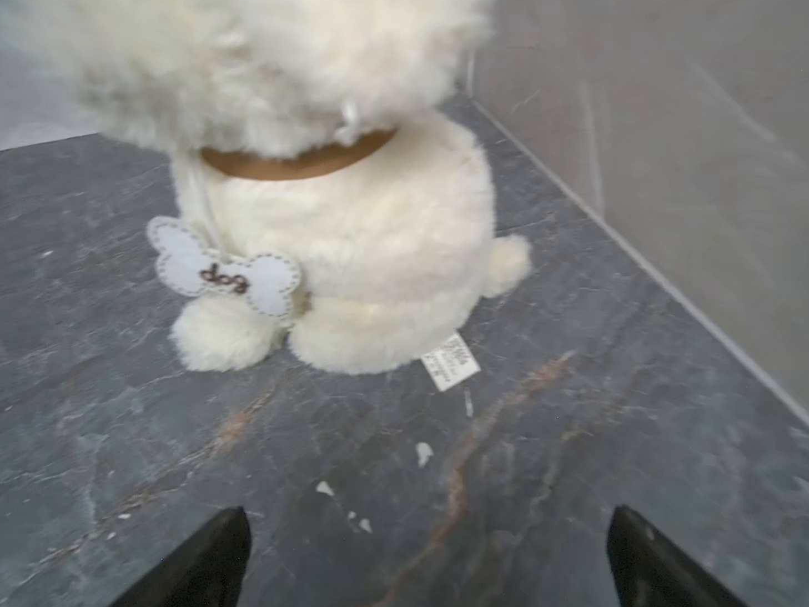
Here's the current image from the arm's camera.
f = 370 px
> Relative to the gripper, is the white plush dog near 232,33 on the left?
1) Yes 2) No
1
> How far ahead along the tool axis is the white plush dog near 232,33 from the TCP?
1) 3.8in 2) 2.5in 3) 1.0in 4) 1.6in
4
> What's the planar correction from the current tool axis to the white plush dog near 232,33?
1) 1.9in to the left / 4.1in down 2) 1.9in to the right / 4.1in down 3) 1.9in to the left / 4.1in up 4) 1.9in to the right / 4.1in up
3
